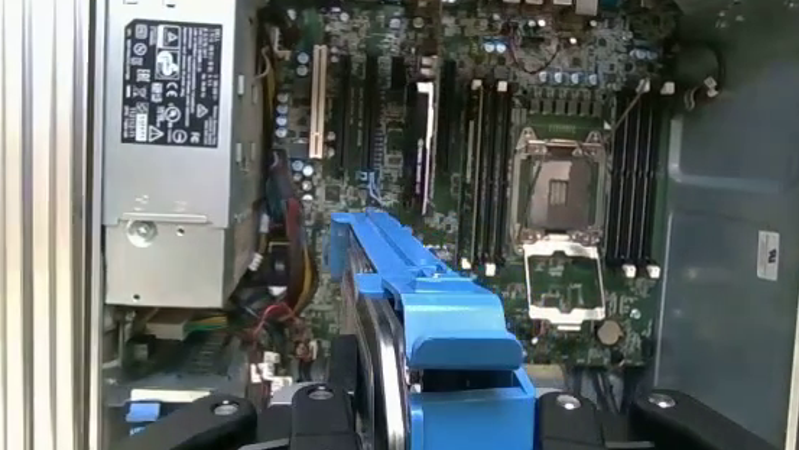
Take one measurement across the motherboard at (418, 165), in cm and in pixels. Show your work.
Physical size ~ 29.9 cm
Edges: (287, 157), (657, 180)
Size in the image = sqrt((657 - 287)**2 + (180 - 157)**2) = 371 px
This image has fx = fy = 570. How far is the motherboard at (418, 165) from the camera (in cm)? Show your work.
Depth = focal length * physical size / size in the image = 570 * 29.9 / 371 = 45.9 cm
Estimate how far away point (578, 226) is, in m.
0.458
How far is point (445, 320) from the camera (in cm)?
10.8
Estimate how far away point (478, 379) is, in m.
0.105
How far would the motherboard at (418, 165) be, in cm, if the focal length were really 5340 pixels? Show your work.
Depth = focal length * physical size / size in the image = 5340 * 29.9 / 371 = 430.4 cm
